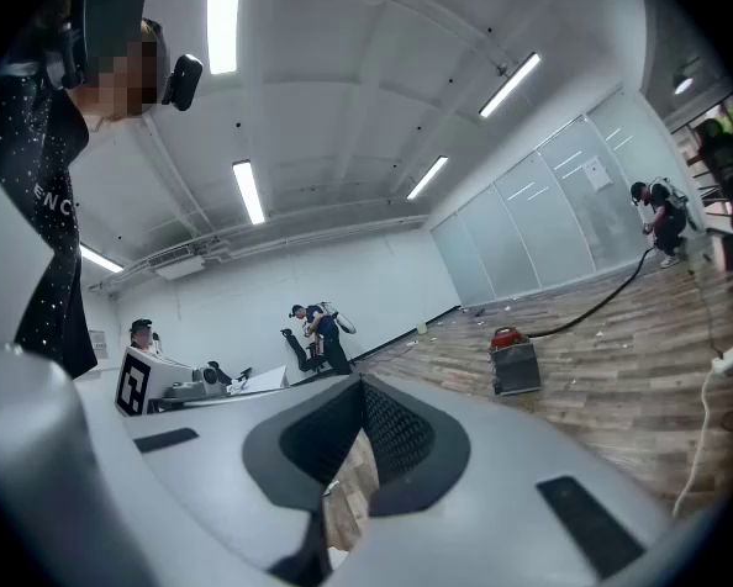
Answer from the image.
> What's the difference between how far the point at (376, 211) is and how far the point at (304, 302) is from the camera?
approx. 0.85 m
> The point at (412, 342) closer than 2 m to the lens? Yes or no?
no
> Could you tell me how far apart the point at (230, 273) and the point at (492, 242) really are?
approx. 5.91 m
